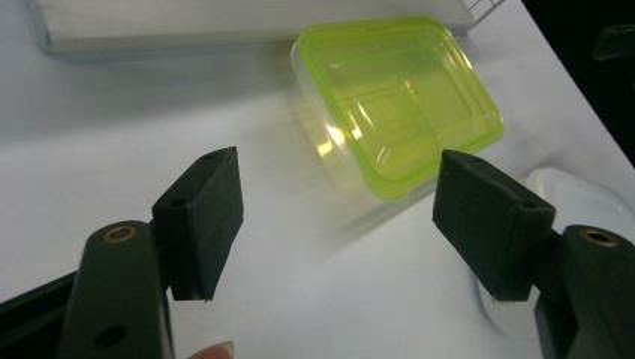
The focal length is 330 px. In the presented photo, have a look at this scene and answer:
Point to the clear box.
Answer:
[575,198]

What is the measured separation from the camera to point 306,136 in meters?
0.22

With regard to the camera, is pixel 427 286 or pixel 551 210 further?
pixel 427 286

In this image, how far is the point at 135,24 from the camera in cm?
17.6

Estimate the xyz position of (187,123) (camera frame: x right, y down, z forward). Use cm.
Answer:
(-7.3, -3.2, 18.4)

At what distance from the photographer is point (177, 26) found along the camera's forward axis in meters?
0.19

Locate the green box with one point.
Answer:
(390, 102)

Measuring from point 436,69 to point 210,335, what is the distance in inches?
9.16

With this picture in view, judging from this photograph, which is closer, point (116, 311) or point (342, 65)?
point (116, 311)

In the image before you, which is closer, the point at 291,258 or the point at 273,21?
the point at 291,258

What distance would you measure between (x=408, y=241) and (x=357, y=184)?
0.174ft

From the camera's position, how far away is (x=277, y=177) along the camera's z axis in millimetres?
197

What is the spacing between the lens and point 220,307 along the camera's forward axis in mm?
156

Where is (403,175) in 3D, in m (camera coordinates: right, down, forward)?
(0.047, -0.002, 0.175)

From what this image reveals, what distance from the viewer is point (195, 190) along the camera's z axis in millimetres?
77

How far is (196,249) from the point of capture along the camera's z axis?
0.245 feet

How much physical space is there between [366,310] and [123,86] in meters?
0.19

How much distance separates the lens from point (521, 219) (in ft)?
0.24

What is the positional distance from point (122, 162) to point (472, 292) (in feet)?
0.79
